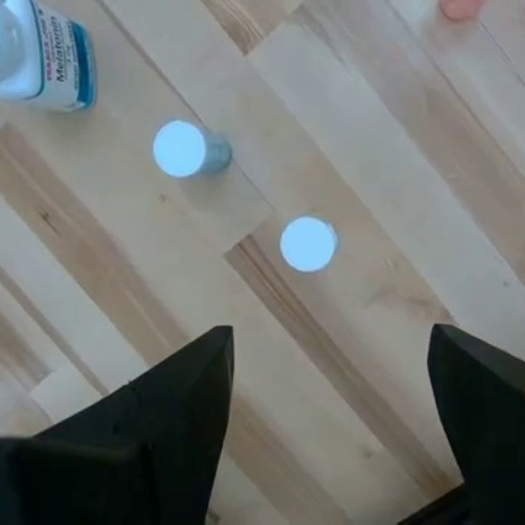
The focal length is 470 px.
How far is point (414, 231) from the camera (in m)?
0.281
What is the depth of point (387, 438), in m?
0.309
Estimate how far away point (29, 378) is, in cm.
33.1
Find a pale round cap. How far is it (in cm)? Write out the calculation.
Pixel: (308, 238)
Opposite edges: (295, 269), (320, 219)
Apparent size = sqrt((320 - 295)^2 + (269 - 219)^2) = 56 px
Physical size ≈ 2.7 cm
Depth = focal length * physical size / apparent size = 470 * 2.7 / 56 = 22.7 cm
